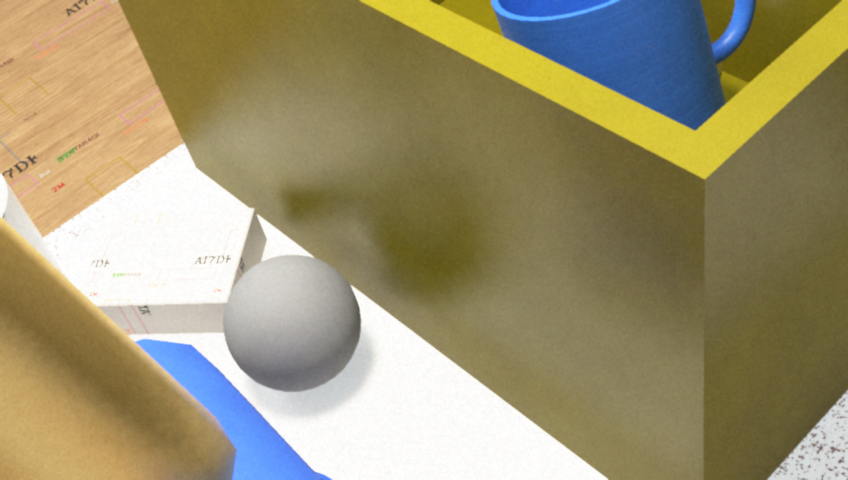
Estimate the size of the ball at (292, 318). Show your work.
Physical span ≈ 6.5 cm
Edges: (292, 254), (292, 391)
Span in pixels = 391 - 254 = 137 px
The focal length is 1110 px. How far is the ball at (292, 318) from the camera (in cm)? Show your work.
Distance from the camera = focal length * physical span / span in pixels = 1110 * 6.5 / 137 = 52.7 cm
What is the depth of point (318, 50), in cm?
43.9
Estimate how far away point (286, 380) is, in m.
0.520
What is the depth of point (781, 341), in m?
0.407
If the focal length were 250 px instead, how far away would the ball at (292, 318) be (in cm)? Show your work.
Distance from the camera = focal length * physical span / span in pixels = 250 * 6.5 / 137 = 11.9 cm
